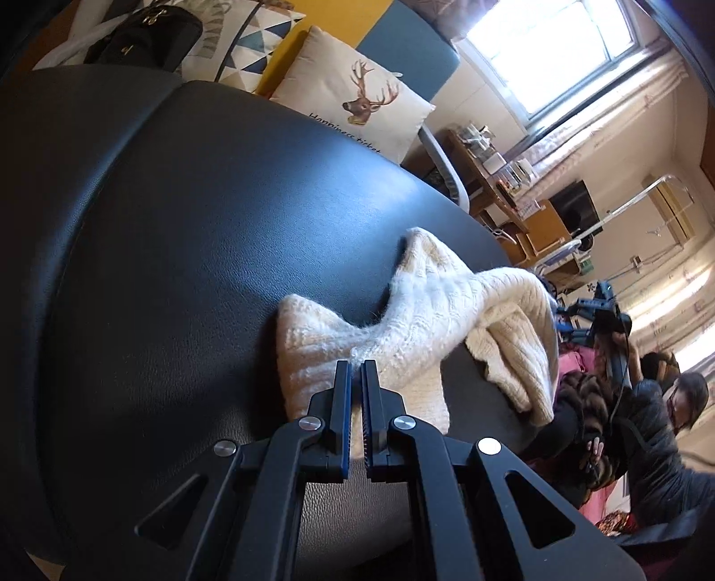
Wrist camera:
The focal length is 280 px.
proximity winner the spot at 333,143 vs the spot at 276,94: The spot at 333,143
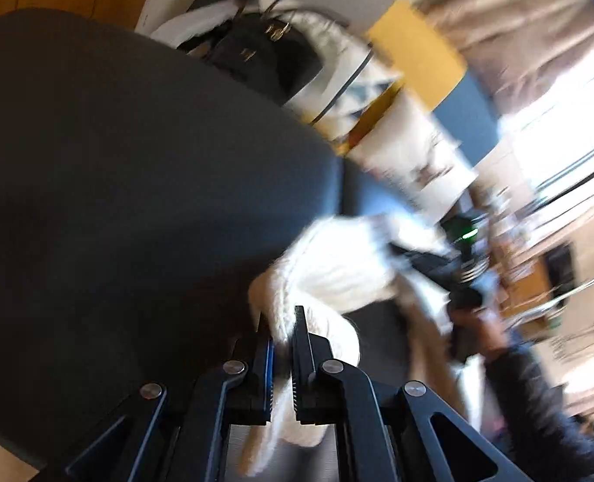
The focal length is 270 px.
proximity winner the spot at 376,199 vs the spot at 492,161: The spot at 376,199
